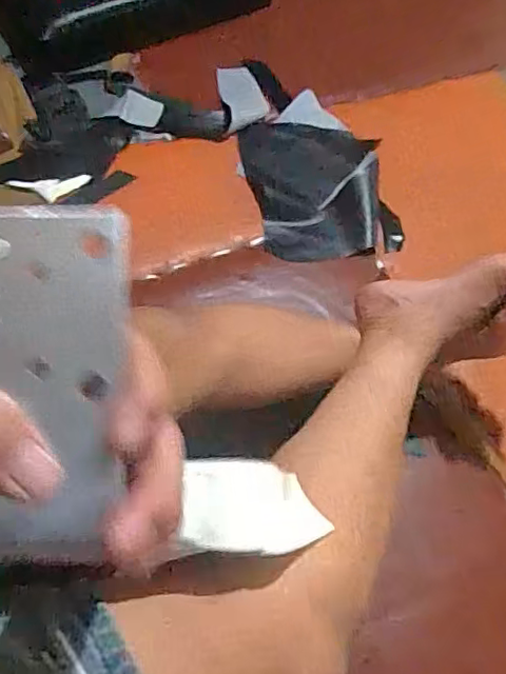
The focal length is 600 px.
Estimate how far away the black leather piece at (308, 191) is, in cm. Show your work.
Edge pixels: (243, 175), (378, 175)
Actual size ≈ 22.8 cm
Size in the image = 378 - 243 = 135 px
Distance = focal length · actual size / size in the image = 600 · 22.8 / 135 = 101.3 cm
